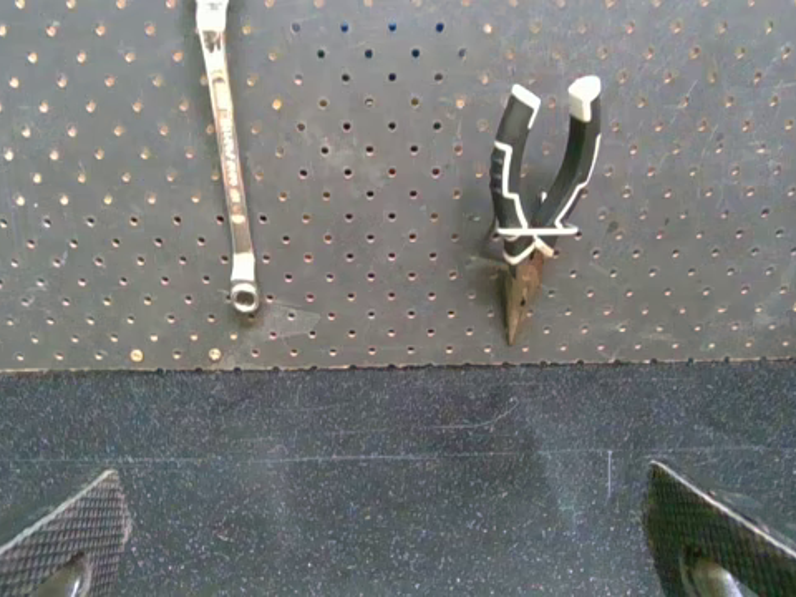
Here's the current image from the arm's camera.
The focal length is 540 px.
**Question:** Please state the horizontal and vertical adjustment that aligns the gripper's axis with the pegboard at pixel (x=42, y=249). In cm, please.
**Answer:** left: 21.9, down: 4.5

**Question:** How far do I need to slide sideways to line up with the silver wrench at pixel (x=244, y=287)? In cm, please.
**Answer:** left: 9.2

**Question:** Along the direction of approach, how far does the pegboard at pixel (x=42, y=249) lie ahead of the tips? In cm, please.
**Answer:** 22.5

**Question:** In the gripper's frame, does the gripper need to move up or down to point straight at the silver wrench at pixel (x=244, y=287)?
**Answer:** down

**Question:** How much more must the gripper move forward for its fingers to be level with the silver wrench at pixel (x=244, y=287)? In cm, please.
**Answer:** 22.1

